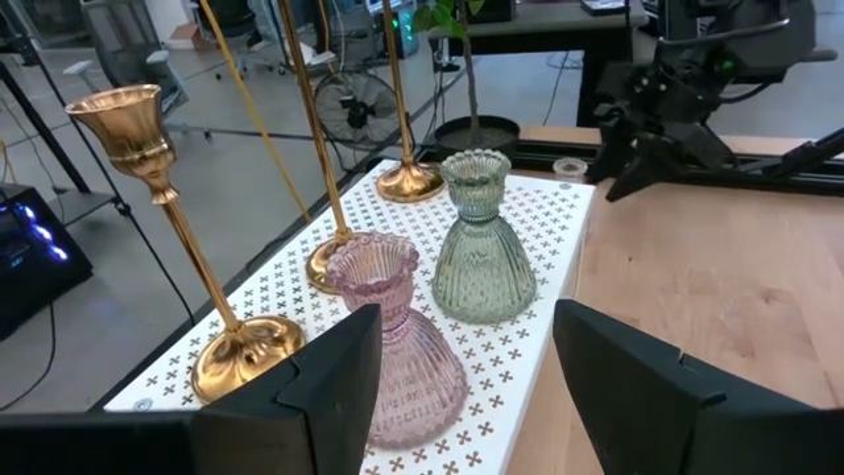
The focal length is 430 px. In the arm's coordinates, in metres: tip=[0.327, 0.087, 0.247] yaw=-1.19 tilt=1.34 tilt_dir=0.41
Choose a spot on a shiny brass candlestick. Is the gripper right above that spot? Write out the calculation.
Shiny brass candlestick: pixel (259, 341)
Where the gripper would land: below the picture
Offset right in the picture ≈ -0.117 m
Offset up in the picture ≈ 0.092 m
Picture right, in the arm's axes = (cos(yaw), sin(yaw)) = (cos(-1.19), sin(-1.19)) = (0.372, -0.928)
Picture up, in the arm's axes = (-sin(yaw), cos(yaw)) = (0.928, 0.372)
Move = offset right × picture right + offset up × picture up = -0.117 × (0.372, -0.928) + 0.092 × (0.928, 0.372) = (0.042, 0.143) m
Goal = tip + move = (0.327, 0.087) + (0.042, 0.143) = (0.369, 0.230) m
Distance to move = √(0.042² + 0.143²) = 0.149 m
Lined up (within 0.02 m)? 0.149 ≥ 0.02, so no
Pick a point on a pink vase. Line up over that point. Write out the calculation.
Pink vase: pixel (423, 388)
Where the gripper would land: below the picture
Offset right in the picture ≈ -0.020 m
Offset up in the picture ≈ 0.046 m
Picture right, in the arm's axes = (cos(yaw), sin(yaw)) = (cos(-1.19), sin(-1.19)) = (0.372, -0.928)
Picture up, in the arm's axes = (-sin(yaw), cos(yaw)) = (0.928, 0.372)
Move = offset right × picture right + offset up × picture up = -0.020 × (0.372, -0.928) + 0.046 × (0.928, 0.372) = (0.035, 0.036) m
Goal = tip + move = (0.327, 0.087) + (0.035, 0.036) = (0.362, 0.123) m
Distance to move = √(0.035² + 0.036²) = 0.050 m
Lined up to begin with (within 0.02 m)? 0.050 ≥ 0.02, so no
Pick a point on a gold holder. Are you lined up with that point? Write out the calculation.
Gold holder: pixel (409, 184)
Where the gripper would land: below the picture
Offset right in the picture ≈ -0.036 m
Offset up in the picture ≈ 0.272 m
Picture right, in the arm's axes = (cos(yaw), sin(yaw)) = (cos(-1.19), sin(-1.19)) = (0.372, -0.928)
Picture up, in the arm's axes = (-sin(yaw), cos(yaw)) = (0.928, 0.372)
Move = offset right × picture right + offset up × picture up = -0.036 × (0.372, -0.928) + 0.272 × (0.928, 0.372) = (0.239, 0.135) m
Goal = tip + move = (0.327, 0.087) + (0.239, 0.135) = (0.566, 0.222) m
Distance to move = √(0.239² + 0.135²) = 0.274 m
Lined up (within 0.02 m)? 0.274 ≥ 0.02, so no
